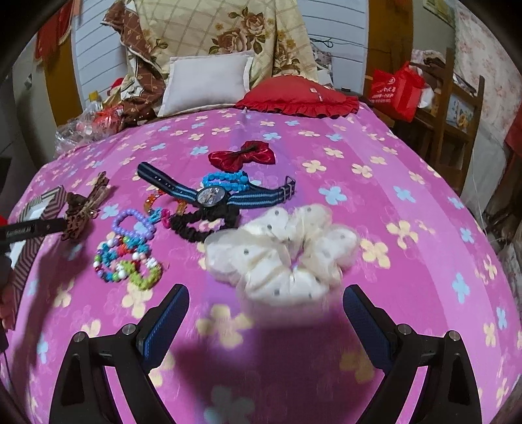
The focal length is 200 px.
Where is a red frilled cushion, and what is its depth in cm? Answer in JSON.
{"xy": [297, 97], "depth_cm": 48.3}
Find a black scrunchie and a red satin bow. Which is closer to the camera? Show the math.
Black scrunchie: pixel (202, 224), depth ≈ 21.8 cm
Red satin bow: pixel (241, 156), depth ≈ 29.8 cm
Compare the depths: 21.8 < 29.8
Closer to the camera: black scrunchie
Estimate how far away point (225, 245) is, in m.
0.161
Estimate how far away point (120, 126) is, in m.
0.680
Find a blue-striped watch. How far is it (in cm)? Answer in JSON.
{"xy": [212, 195], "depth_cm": 23.7}
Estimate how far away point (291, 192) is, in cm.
24.5
